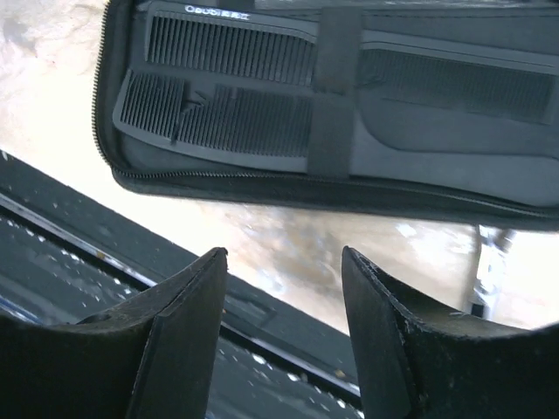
1. Give me the side offset to the black case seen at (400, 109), measured from the fingertips. Reply in plain English.
The sideways correction needed to align the end effector with the black case is 53 millimetres right.
2. In gripper-forward terms, how far away is the black case from the tips? Reply in plain English.
Projected onto the approach axis, the distance from the fingertips to the black case comes to 55 millimetres.
